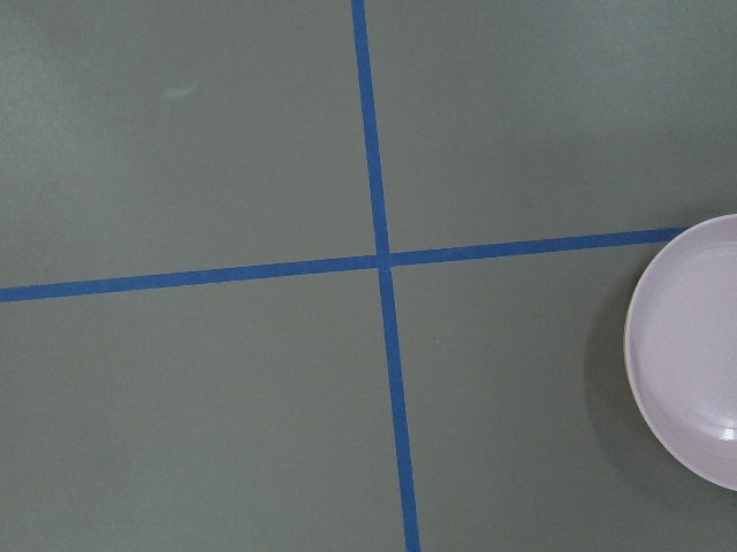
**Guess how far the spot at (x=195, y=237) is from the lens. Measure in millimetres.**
Roughly 396 mm.

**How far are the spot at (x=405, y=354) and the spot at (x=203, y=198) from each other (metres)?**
Roughly 0.191 m.

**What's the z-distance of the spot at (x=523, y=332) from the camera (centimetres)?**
Roughly 40.0 cm.

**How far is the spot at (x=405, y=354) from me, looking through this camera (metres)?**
Roughly 0.396 m.

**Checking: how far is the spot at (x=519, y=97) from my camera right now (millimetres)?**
Roughly 416 mm.

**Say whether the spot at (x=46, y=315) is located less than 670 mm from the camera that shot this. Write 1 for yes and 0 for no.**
1

